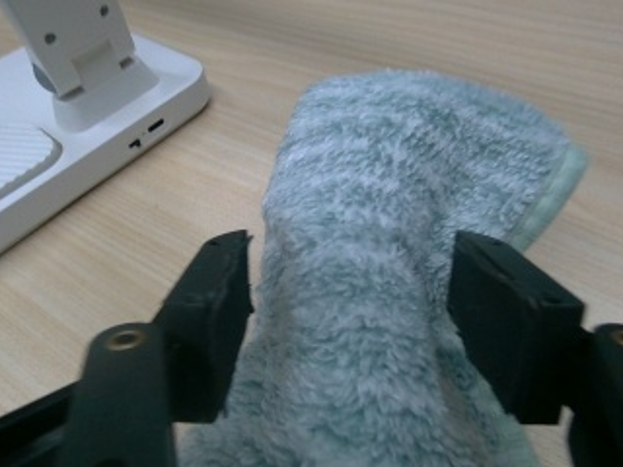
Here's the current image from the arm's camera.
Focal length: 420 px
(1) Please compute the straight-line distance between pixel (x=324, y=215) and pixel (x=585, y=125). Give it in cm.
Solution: 14.5 centimetres
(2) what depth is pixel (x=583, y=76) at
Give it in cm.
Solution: 19.8 centimetres
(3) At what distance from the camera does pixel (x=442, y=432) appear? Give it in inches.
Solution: 3.1 inches
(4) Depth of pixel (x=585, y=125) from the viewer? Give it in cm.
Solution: 17.9 centimetres
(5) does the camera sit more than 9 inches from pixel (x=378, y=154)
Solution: No
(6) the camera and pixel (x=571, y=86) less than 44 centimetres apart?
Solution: Yes
